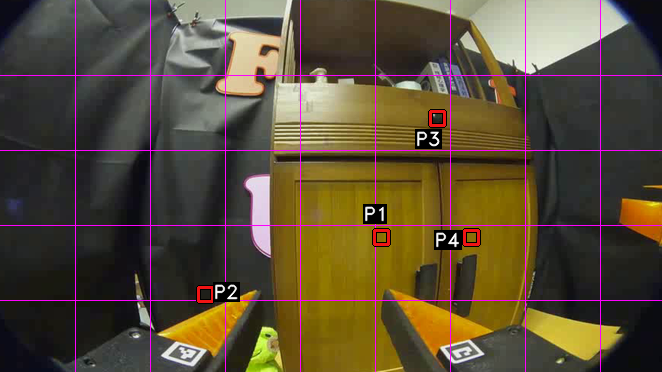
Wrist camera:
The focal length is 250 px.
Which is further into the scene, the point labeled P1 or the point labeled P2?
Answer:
The point labeled P2
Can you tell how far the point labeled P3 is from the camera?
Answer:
Approximately 35.3 centimetres
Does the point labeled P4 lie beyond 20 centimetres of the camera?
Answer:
Yes
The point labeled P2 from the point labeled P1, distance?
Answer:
Approximately 54.0 centimetres
